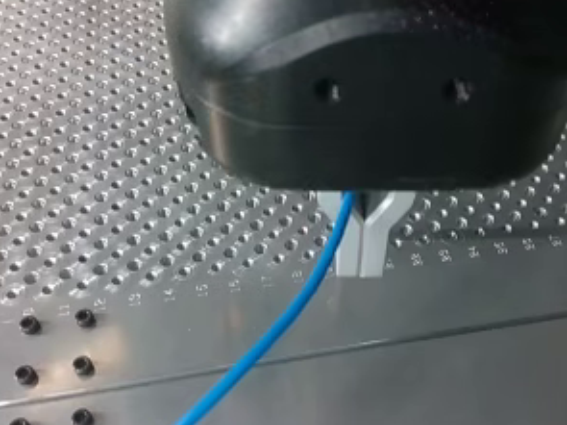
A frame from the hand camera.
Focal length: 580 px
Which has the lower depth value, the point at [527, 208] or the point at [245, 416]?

The point at [245, 416]

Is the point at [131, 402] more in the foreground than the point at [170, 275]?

Yes

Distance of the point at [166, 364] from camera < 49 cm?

Yes

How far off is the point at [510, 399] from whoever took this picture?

31.9 cm

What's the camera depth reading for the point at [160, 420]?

31.0 cm

